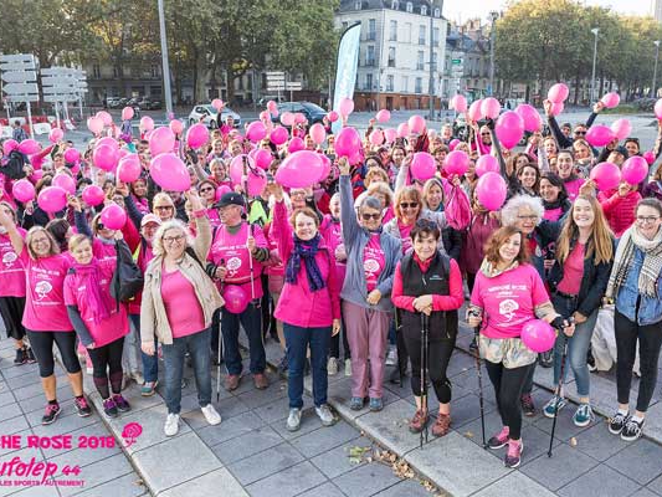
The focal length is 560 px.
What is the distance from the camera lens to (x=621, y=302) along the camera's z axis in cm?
400

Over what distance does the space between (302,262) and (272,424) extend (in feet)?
4.49

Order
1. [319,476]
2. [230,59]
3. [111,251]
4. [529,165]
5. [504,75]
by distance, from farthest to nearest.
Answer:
[504,75] > [230,59] > [529,165] > [111,251] > [319,476]

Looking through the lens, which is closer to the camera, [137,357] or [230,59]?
[137,357]

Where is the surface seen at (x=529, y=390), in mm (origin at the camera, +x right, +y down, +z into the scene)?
(1562, 1119, 4475)

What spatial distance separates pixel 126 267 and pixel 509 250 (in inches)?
112

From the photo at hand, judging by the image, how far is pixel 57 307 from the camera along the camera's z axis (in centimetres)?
446

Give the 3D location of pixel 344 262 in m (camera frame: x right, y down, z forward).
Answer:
(0.11, 0.12, 4.59)

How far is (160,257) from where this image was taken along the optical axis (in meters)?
4.22

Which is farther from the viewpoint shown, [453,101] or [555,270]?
[453,101]

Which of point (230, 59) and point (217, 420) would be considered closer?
point (217, 420)

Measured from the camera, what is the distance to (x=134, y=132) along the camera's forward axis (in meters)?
27.7

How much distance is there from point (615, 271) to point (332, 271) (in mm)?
2019

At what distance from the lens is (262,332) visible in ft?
18.0

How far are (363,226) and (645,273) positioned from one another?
197 cm

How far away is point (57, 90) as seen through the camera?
14209 millimetres

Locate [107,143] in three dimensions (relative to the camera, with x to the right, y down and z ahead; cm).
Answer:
(-236, -110, 587)

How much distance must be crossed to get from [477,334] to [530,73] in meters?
62.2

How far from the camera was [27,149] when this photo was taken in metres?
8.98

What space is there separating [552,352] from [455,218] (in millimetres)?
1555

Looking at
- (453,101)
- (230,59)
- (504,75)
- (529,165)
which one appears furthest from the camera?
(504,75)

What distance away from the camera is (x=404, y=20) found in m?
59.3

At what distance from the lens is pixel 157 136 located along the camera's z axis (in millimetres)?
5714
